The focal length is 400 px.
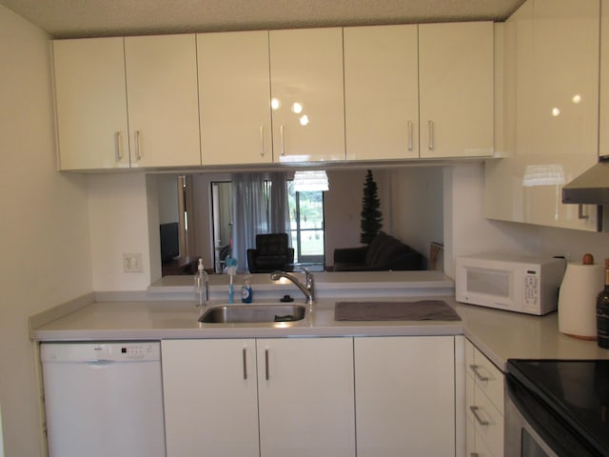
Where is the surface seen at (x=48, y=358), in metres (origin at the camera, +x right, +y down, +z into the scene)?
(-1.15, 0.58, 1.81)

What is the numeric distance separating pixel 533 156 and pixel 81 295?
2294 mm

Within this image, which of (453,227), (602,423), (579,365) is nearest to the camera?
(602,423)

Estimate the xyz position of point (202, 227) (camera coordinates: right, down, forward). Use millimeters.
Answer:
(-1853, -26, 7328)

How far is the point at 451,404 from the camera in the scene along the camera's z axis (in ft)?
5.65

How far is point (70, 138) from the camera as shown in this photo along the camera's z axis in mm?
2000

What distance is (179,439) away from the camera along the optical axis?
178 centimetres

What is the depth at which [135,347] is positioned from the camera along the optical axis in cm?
178

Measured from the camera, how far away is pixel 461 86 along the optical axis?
1896mm

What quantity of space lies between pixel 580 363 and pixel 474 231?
1000mm

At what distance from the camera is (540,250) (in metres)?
2.13

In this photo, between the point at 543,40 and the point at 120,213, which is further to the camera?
the point at 120,213

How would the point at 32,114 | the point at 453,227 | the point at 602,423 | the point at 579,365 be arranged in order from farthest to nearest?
1. the point at 453,227
2. the point at 32,114
3. the point at 579,365
4. the point at 602,423

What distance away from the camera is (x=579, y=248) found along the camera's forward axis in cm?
181

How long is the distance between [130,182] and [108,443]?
1316 millimetres

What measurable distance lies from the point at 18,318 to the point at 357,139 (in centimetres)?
169

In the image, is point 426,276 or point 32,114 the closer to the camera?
point 32,114

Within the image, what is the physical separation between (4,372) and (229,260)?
1.07 metres

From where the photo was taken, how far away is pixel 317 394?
1752mm

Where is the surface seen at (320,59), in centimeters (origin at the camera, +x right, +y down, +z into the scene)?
(7, -80, 192)

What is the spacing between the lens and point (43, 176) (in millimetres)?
1896

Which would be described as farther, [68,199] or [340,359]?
[68,199]

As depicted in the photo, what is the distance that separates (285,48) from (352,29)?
1.07 ft
